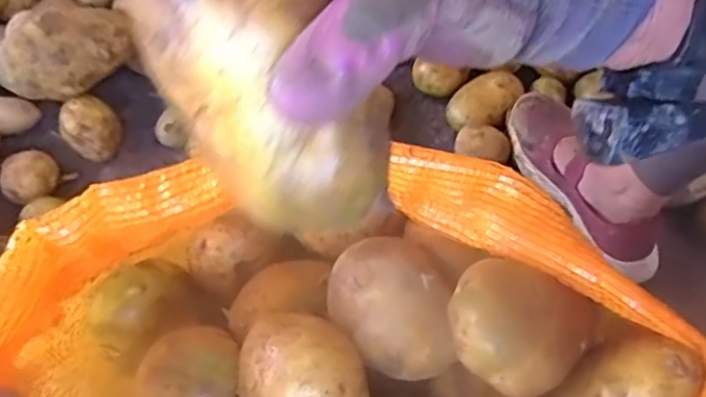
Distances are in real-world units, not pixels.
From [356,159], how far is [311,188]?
17 mm

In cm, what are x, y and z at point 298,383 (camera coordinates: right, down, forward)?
(-2.3, 8.3, 30.1)

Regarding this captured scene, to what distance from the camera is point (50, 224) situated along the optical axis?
32.4 cm

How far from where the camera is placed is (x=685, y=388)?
0.942 feet

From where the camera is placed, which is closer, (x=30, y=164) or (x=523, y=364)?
(x=523, y=364)

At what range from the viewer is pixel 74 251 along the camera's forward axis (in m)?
0.337

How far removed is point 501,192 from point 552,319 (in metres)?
0.072

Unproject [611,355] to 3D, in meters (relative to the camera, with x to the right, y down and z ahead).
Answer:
(0.131, 0.080, 0.318)

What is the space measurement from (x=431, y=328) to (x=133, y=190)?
15.9cm

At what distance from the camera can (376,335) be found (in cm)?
32.8

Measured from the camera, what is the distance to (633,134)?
275 millimetres

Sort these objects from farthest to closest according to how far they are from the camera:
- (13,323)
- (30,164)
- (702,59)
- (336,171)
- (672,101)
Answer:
(30,164) → (13,323) → (672,101) → (702,59) → (336,171)

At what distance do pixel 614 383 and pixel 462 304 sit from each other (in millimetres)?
86

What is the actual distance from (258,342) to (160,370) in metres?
0.053

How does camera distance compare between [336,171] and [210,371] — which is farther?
[210,371]

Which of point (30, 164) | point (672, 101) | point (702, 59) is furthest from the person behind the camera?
point (30, 164)

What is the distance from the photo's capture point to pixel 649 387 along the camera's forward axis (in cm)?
28.9

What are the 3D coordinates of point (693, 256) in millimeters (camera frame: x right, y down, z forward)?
(394, 68, 712)

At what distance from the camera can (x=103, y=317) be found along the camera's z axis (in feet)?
1.252

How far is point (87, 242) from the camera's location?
1.112ft

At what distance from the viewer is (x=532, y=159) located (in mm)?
752

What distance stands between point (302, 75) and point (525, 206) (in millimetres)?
182

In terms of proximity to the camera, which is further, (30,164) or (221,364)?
(30,164)
